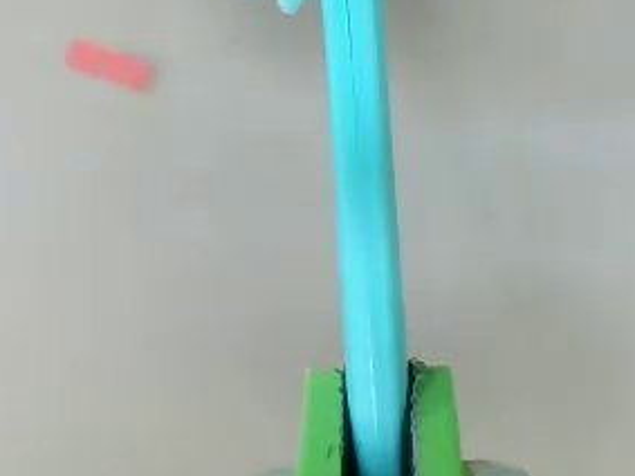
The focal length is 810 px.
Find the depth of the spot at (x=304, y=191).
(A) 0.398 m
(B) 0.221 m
(A)
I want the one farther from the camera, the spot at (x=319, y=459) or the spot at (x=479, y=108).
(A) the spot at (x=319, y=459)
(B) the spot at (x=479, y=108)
(B)
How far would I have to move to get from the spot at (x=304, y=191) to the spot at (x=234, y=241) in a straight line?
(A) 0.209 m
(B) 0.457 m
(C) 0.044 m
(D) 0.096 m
(C)
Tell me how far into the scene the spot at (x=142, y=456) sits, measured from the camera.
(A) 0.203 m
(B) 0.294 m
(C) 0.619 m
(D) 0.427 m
(D)
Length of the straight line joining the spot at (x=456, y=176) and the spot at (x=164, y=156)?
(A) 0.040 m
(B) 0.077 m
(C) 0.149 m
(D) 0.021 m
(C)
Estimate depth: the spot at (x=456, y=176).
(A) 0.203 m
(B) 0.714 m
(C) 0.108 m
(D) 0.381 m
(D)
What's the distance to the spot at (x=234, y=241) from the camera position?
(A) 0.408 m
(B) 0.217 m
(A)
